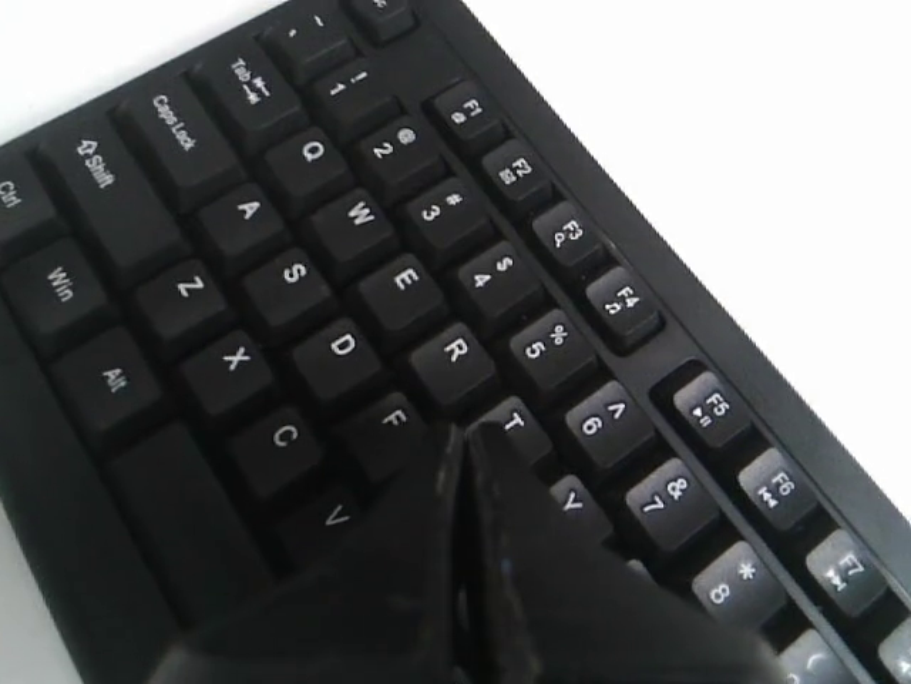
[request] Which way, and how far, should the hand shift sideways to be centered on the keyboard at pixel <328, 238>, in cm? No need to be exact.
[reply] 3 centimetres left or so.
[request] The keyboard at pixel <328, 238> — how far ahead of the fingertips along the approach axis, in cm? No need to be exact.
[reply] 5 centimetres from the fingertips.
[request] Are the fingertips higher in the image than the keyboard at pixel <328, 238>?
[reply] No.
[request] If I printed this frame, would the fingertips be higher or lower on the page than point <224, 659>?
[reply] In the frame, the fingertips appear higher than point <224, 659>.
